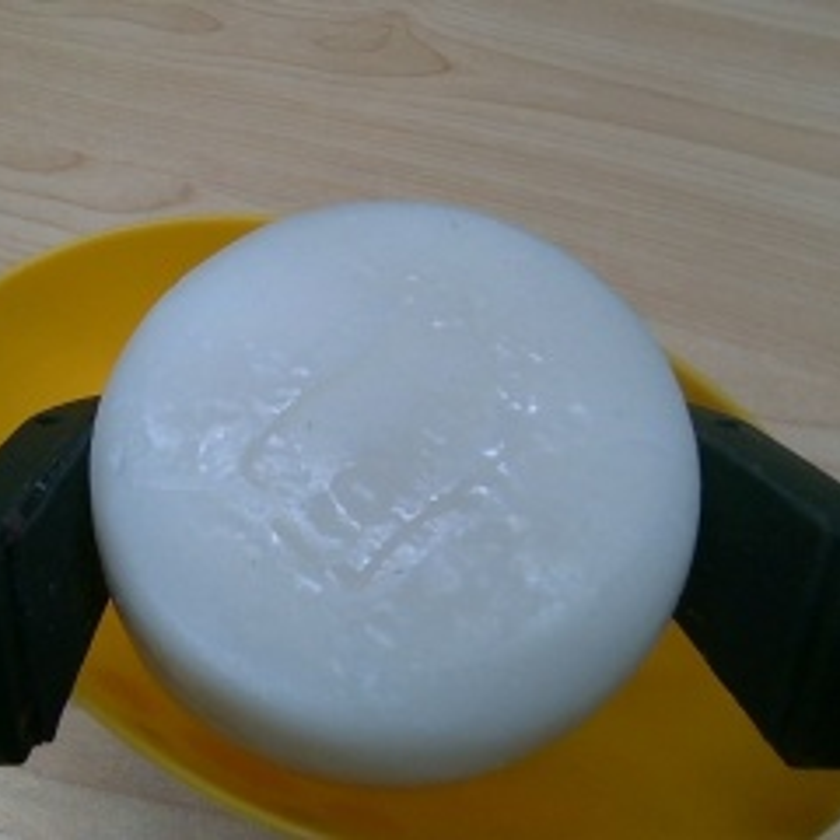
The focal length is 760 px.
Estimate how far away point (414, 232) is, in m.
0.087
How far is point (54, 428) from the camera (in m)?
0.087
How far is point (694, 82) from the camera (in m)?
0.196
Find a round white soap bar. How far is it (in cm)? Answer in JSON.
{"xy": [393, 446], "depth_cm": 7.5}
